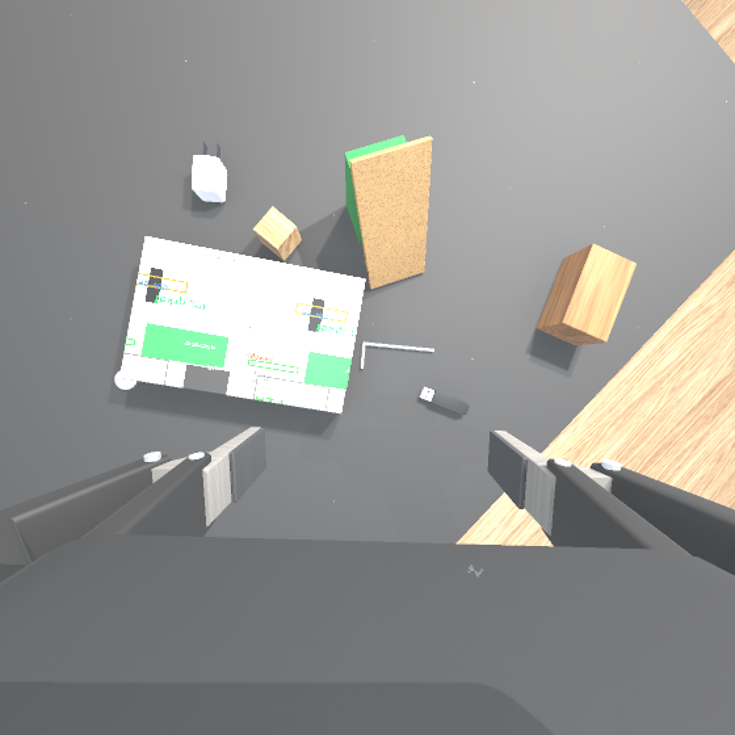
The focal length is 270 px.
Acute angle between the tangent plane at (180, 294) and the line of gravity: 90 deg
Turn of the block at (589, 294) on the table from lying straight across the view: 68 deg
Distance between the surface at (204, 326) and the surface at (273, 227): 0.110 m
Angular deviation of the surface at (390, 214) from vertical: 34 deg
